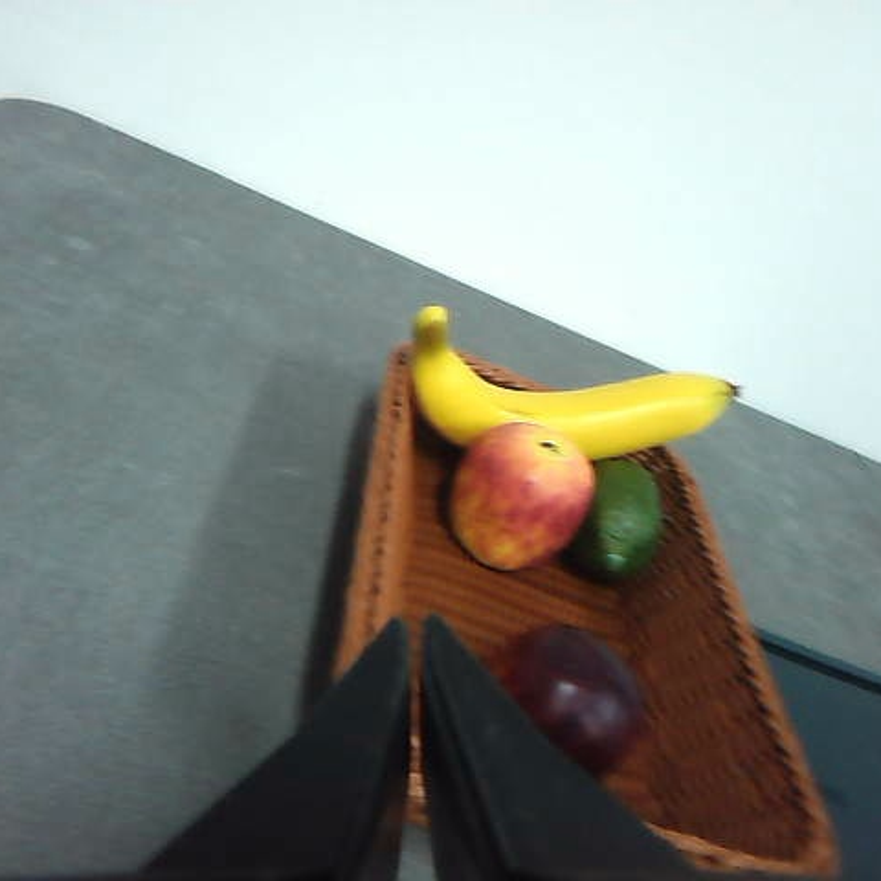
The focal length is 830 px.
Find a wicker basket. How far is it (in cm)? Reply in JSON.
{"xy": [718, 779], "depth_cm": 34.8}
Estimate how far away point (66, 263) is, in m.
0.514
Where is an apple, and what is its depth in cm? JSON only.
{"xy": [522, 485], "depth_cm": 39.8}
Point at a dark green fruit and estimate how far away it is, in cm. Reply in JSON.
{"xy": [615, 542], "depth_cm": 43.1}
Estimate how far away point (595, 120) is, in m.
0.686
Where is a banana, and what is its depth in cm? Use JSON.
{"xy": [648, 412], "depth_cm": 46.8}
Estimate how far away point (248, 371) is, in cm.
50.4
